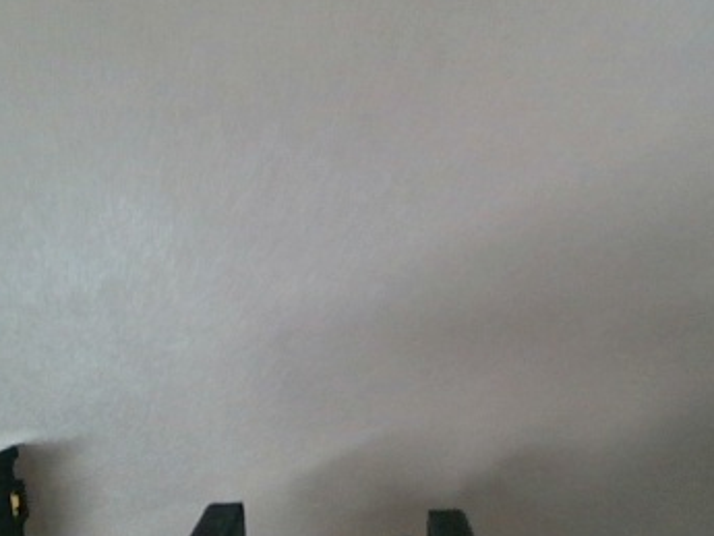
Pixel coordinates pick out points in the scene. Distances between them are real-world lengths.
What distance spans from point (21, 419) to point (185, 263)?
60mm

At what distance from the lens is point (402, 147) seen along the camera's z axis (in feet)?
0.691

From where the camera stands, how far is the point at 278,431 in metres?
0.212

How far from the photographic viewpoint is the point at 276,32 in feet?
0.700

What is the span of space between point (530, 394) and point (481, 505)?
1.26 inches

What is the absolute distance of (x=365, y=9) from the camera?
212mm

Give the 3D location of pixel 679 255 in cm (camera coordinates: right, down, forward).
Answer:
(8.4, -0.3, 20.5)

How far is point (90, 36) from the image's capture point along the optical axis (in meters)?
0.217

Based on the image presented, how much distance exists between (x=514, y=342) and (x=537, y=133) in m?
0.055

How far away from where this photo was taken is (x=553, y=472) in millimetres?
207

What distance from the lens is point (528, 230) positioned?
20.8cm

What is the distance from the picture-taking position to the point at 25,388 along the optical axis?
0.712 feet

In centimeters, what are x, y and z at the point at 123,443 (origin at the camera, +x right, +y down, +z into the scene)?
(-6.2, 4.7, 21.5)

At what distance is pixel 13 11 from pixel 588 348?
178 mm

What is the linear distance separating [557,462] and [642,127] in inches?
3.57

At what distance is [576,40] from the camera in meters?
0.208

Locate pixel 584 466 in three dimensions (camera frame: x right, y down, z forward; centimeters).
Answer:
(6.0, 5.2, 20.7)

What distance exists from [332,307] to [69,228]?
73 millimetres
